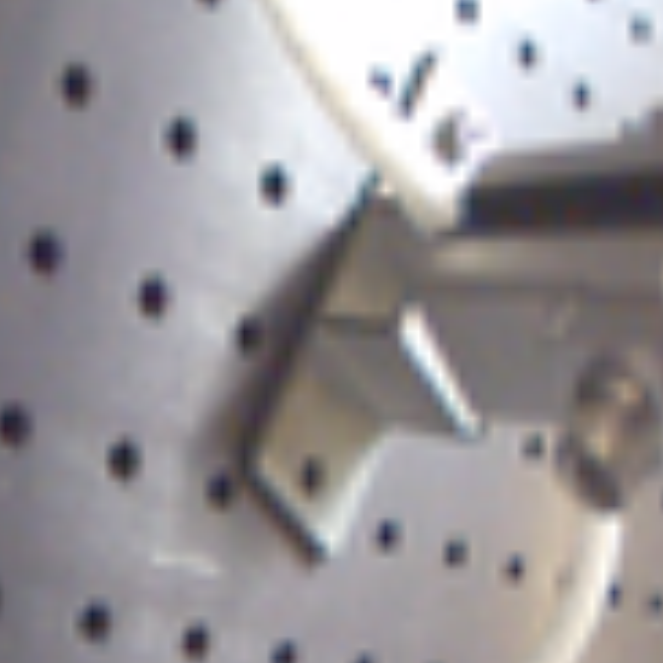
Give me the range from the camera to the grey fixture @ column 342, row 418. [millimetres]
around 254 millimetres
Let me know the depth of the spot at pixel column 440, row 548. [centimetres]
around 28.2 centimetres
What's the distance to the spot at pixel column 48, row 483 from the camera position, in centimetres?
around 21.0 centimetres
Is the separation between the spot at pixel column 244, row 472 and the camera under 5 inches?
nope
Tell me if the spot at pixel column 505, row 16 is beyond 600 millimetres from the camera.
nope
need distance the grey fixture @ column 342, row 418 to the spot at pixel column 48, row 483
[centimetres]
around 7.1 centimetres
